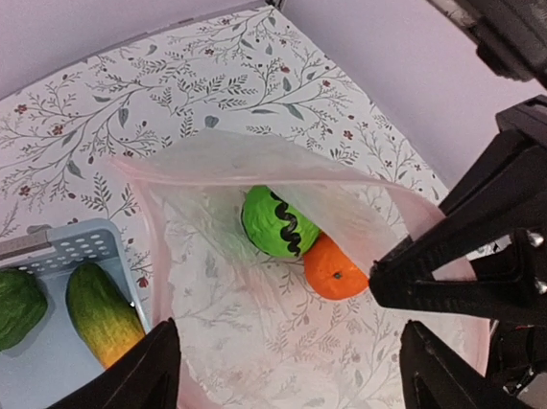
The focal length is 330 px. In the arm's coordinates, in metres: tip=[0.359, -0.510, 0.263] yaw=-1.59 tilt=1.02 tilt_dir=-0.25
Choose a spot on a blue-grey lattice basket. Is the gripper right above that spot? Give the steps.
Blue-grey lattice basket: at (34, 373)
Where the gripper would land: (206, 342)
Gap right in the image ≈ -0.179 m
Gap up in the image ≈ -0.063 m
Image right, in the arm's axes = (cos(yaw), sin(yaw)) = (cos(-1.59), sin(-1.59)) = (-0.019, -1.000)
Image up, in the arm's axes = (-sin(yaw), cos(yaw)) = (1.000, -0.019)
Move = gap right × image right + gap up × image up = -0.179 × (-0.019, -1.000) + (-0.063) × (1.000, -0.019) = (-0.060, 0.180) m
Target = tip + move = (0.359, -0.510) + (-0.060, 0.180) = (0.299, -0.330) m
Length of the move = √((-0.060)² + 0.180²) = 0.190 m
Lined up (within 0.02 m)? 0.190 ≥ 0.02, so no
